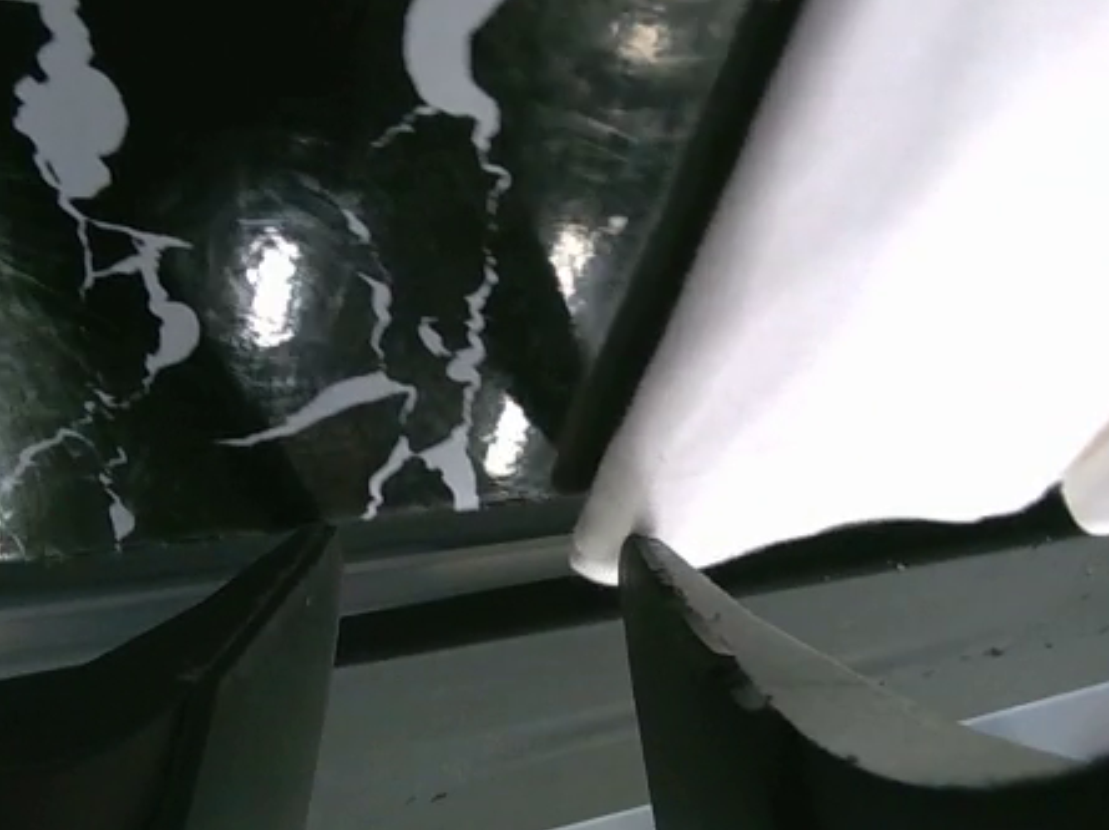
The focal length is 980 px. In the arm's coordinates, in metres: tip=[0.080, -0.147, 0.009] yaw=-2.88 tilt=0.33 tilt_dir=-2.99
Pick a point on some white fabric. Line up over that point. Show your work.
White fabric: at (990, 277)
Spot straight below the gripper: (472, 532)
Offset right in the picture: about 0.067 m
Offset up in the picture: about 0.043 m
Picture right, in the arm's axes = (cos(yaw), sin(yaw)) = (cos(-2.88), sin(-2.88)) = (-0.966, -0.259)
Picture up, in the arm's axes = (-sin(yaw), cos(yaw)) = (0.259, -0.966)
Move = offset right * picture right + offset up * picture up = 0.067 * (-0.966, -0.259) + 0.043 * (0.259, -0.966) = (-0.054, -0.059) m
Target = tip + move = (0.080, -0.147) + (-0.054, -0.059) = (0.026, -0.206) m
Length of the move = sqrt((-0.054)^2 + (-0.059)^2) = 0.080 m
Already lined up (within 0.02 m)? 0.080 >= 0.02, so no
